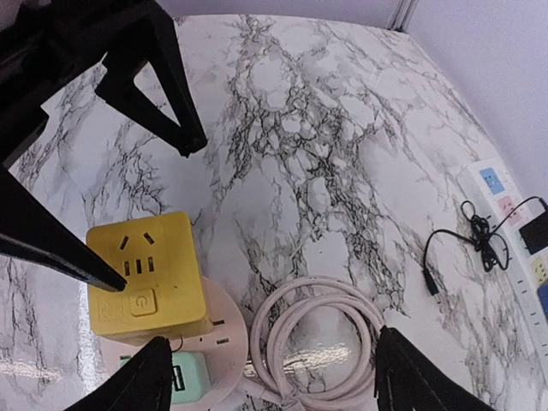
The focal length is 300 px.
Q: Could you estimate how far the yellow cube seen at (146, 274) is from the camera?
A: 13.3 cm
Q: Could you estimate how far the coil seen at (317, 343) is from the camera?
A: 20.8 cm
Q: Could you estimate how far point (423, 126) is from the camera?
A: 35.5 cm
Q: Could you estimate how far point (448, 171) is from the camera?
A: 31.9 cm
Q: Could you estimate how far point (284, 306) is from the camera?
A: 22.1 cm
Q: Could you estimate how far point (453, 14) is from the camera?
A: 41.4 cm
